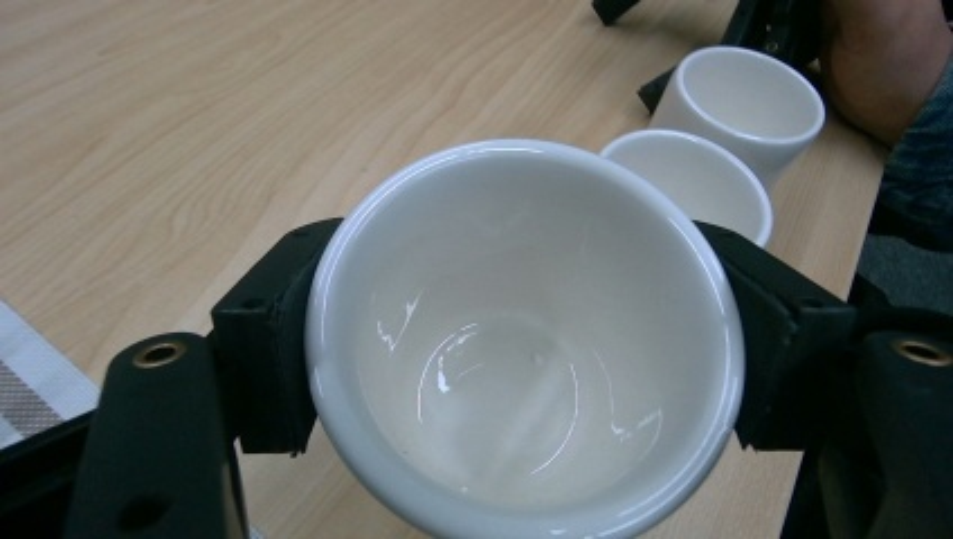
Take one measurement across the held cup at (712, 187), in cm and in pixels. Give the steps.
Physical size ≈ 5.7 cm
Endpoints: (636, 133), (770, 228)
Apparent size = √((770 - 636)² + (228 - 133)²) = 164 px
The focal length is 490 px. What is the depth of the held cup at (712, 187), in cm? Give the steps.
Distance = focal length × physical size / apparent size = 490 × 5.7 / 164 = 17.0 cm
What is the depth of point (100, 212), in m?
0.229
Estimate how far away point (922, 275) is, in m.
1.051
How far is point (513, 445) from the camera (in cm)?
9.6
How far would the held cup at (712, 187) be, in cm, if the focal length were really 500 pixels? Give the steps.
Distance = focal length × physical size / apparent size = 500 × 5.7 / 164 = 17.4 cm
